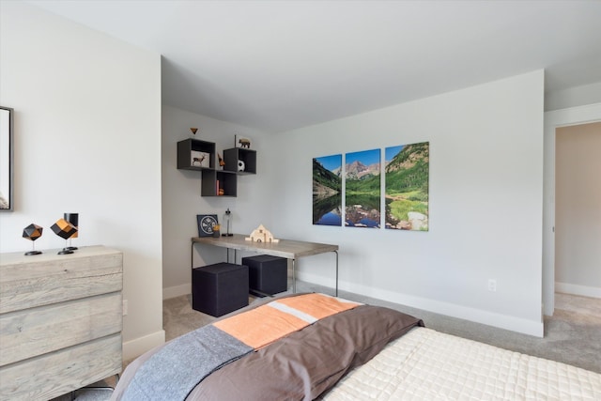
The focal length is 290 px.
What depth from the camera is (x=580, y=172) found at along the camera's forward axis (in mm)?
4020

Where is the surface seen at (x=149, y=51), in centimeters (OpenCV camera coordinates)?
(-120, -119, 234)

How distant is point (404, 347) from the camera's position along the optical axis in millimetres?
1301

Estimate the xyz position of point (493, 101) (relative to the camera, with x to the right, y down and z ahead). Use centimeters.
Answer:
(190, -97, 289)

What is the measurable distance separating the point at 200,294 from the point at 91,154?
1.80 m

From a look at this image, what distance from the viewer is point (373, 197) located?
3744mm

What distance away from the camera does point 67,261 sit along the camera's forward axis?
63.9 inches

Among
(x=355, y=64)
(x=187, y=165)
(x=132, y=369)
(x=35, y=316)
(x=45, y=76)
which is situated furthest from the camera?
(x=187, y=165)

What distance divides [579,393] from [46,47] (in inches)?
124

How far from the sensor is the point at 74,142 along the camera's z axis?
1991 mm

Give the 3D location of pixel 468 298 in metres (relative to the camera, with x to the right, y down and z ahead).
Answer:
(1.74, 1.01, 3.04)

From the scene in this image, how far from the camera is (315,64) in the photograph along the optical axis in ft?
8.33

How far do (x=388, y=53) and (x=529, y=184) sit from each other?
1.77m

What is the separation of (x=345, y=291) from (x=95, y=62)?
3.54 m

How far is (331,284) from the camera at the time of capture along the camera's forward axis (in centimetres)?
418

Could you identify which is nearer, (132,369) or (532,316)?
(132,369)

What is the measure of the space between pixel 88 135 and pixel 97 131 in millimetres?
62

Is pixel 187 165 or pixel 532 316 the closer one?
pixel 532 316

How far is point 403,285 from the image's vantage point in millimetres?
3490

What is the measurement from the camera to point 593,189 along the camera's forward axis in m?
3.92

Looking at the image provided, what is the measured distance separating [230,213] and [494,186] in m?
3.26

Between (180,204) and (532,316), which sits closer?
(532,316)

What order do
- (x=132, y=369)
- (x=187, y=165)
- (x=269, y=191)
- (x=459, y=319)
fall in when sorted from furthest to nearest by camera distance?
(x=269, y=191) → (x=187, y=165) → (x=459, y=319) → (x=132, y=369)
